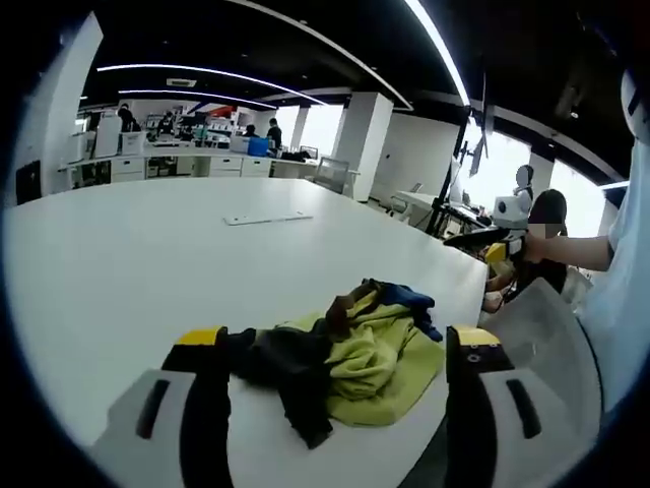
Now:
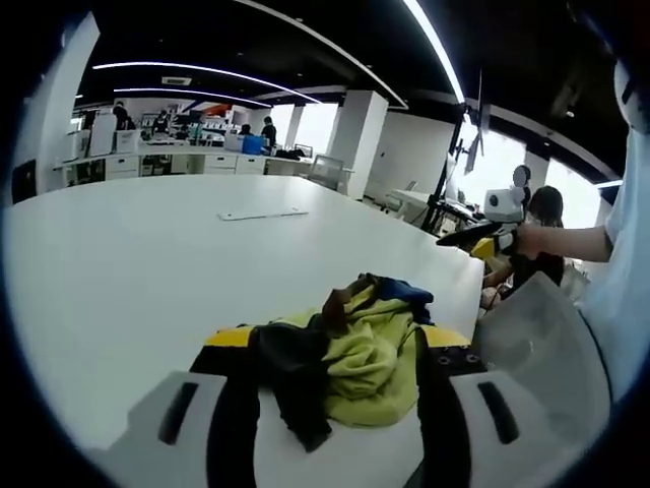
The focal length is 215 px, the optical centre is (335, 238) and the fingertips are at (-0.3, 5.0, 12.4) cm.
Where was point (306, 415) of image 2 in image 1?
[309, 414]
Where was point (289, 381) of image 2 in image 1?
[295, 383]
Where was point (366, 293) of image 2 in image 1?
[368, 298]
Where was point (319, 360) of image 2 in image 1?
[322, 363]
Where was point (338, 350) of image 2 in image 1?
[340, 353]
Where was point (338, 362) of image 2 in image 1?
[340, 365]
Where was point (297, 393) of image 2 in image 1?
[301, 394]
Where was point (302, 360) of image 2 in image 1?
[307, 363]
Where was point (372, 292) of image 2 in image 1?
[374, 297]
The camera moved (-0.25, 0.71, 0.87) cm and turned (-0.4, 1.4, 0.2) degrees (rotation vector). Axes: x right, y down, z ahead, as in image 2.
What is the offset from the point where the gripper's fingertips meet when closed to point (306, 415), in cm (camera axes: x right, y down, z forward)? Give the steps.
Same point in image 1: (309, 414)
Lens distortion: too large to triangulate
Depth ≈ 13.9 cm
Right of the camera ≈ -2.6 cm
Down from the camera ≈ 15.5 cm
Offset = (right, down, depth) − fingertips = (-2.6, 15.5, 13.9) − (-0.3, 5.0, 12.4) = (-2.3, 10.5, 1.5) cm
If I closed now, would that point be between the fingertips? no
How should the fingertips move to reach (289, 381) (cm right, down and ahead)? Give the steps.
Same point in image 1: (295, 383)
Lens distortion: too large to triangulate
Depth ≈ 15.1 cm
Right of the camera ≈ -3.9 cm
Down from the camera ≈ 12.3 cm
Offset = (right, down, depth) − fingertips = (-3.9, 12.3, 15.1) − (-0.3, 5.0, 12.4) = (-3.6, 7.3, 2.7) cm
If I closed now, would that point be between the fingertips? no
